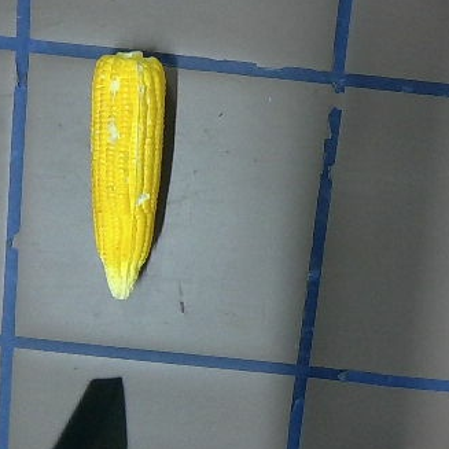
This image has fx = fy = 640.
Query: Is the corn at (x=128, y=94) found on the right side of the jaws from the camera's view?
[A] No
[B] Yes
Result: [A]
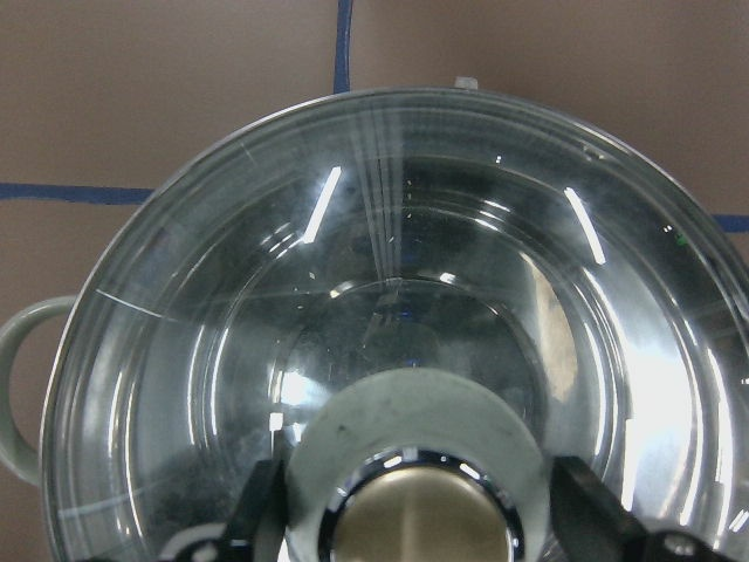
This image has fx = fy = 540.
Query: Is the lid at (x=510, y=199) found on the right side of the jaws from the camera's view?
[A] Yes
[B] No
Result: [A]
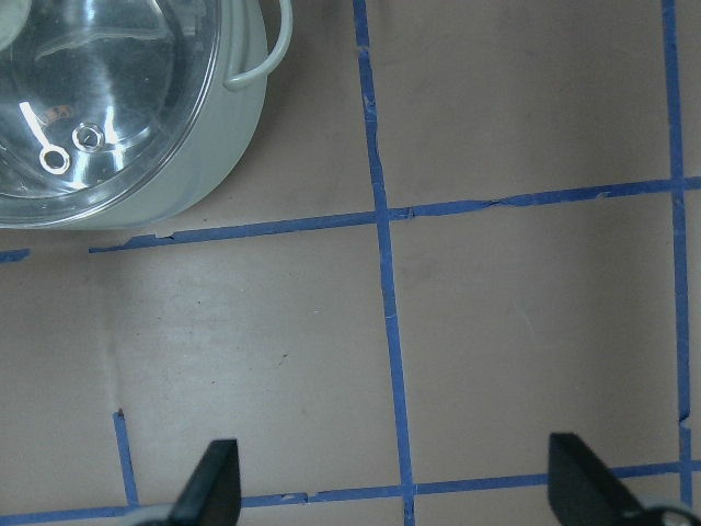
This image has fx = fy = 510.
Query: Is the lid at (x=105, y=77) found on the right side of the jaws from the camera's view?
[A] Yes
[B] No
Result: [B]
